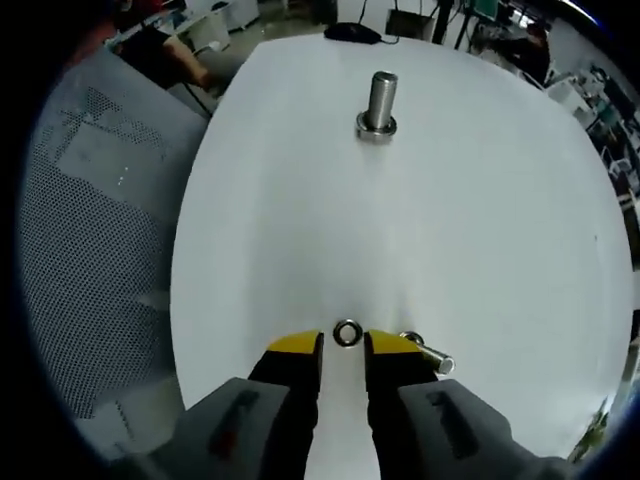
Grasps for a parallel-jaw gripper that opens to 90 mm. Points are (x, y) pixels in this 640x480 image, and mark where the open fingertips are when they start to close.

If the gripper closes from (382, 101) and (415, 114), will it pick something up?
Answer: No

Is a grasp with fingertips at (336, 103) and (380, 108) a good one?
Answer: No

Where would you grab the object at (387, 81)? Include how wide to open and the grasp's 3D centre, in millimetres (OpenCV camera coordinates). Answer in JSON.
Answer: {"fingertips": [[359, 102], [401, 110]], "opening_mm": 36, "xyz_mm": [37, -108, 144]}

